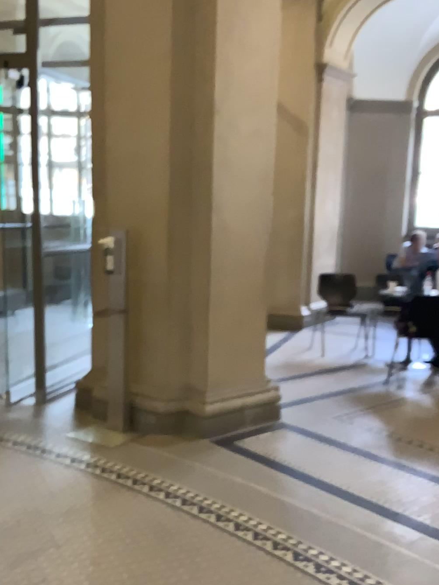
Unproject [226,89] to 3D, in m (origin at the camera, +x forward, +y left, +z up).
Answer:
(4.50, -0.04, 1.27)

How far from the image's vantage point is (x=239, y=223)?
4.67 metres

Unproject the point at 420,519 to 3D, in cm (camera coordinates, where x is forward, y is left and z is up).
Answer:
(346, -99, -112)

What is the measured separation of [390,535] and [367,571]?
382 millimetres

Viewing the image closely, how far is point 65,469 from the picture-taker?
395cm

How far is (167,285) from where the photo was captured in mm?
4660

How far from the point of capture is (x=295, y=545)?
124 inches

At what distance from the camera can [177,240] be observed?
15.1 ft

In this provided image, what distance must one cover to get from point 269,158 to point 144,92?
36.4 inches

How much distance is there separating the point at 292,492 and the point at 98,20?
323 centimetres

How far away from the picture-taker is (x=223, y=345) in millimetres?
4727

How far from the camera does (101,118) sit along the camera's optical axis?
4815 mm

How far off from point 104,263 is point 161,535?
2.18 m

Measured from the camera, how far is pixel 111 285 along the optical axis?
4.81 m

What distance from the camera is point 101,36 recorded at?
472 centimetres

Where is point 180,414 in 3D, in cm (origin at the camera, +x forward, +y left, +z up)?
(469, 26, -81)
